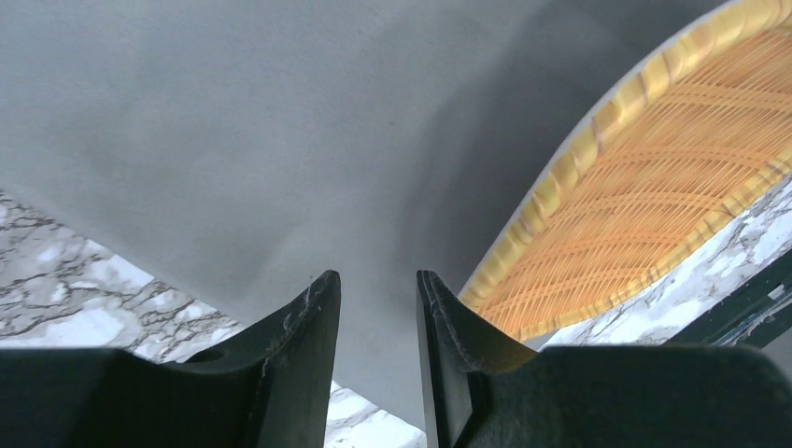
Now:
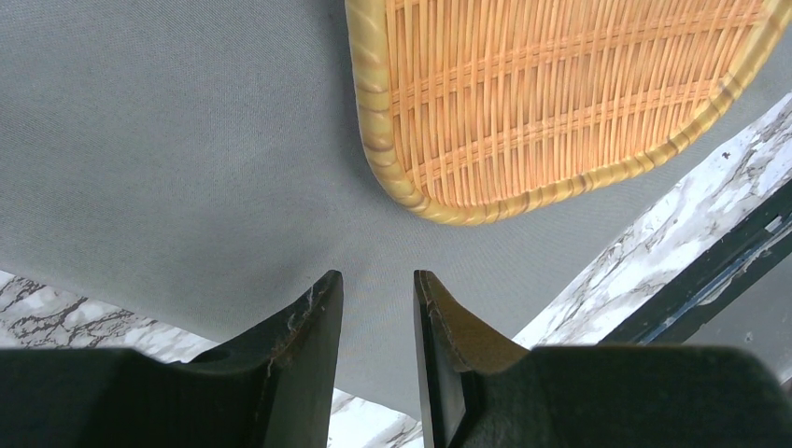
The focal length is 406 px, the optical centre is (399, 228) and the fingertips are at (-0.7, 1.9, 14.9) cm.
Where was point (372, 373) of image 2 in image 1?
[395, 391]
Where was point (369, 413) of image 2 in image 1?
[390, 425]
